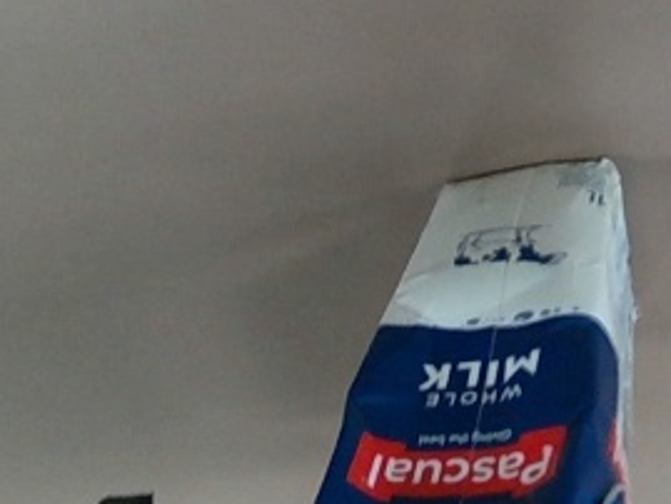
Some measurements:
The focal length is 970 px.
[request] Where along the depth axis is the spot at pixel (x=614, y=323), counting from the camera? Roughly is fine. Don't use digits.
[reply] thirty centimetres
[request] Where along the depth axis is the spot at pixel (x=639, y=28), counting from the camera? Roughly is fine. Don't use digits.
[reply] thirty-five centimetres
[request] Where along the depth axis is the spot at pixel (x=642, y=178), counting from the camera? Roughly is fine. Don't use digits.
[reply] thirty-eight centimetres
